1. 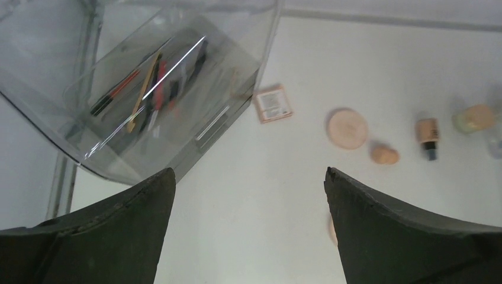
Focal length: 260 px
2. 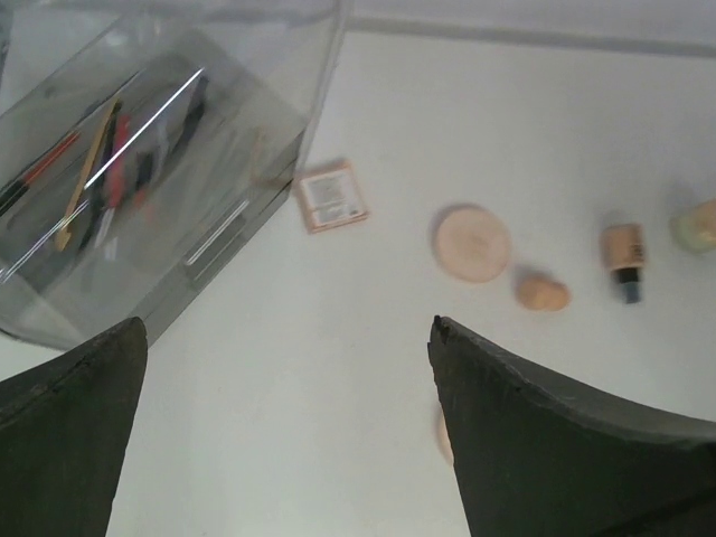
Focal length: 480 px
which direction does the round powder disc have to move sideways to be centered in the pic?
left
